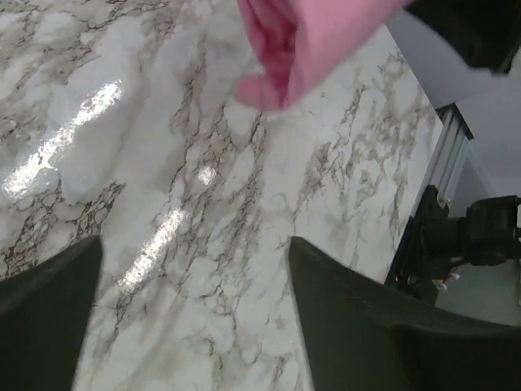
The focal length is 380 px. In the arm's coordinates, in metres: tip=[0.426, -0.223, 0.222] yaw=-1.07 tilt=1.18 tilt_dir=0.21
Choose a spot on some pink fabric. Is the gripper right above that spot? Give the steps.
Pink fabric: at (311, 10)
Spot straight below the gripper: (64, 262)
Gap right in the image ~ 0.067 m
Gap up in the image ~ 0.128 m
Image right, in the arm's axes = (cos(yaw), sin(yaw)) = (cos(-1.07), sin(-1.07)) = (0.480, -0.877)
Image up, in the arm's axes = (-sin(yaw), cos(yaw)) = (0.877, 0.480)
Move = gap right * image right + gap up * image up = 0.067 * (0.480, -0.877) + 0.128 * (0.877, 0.480) = (0.144, 0.003) m
Target = tip + move = (0.426, -0.223) + (0.144, 0.003) = (0.570, -0.220) m
Length of the move = sqrt(0.144**2 + 0.003**2) = 0.144 m
Lined up (within 0.02 m)? 0.144 >= 0.02, so no
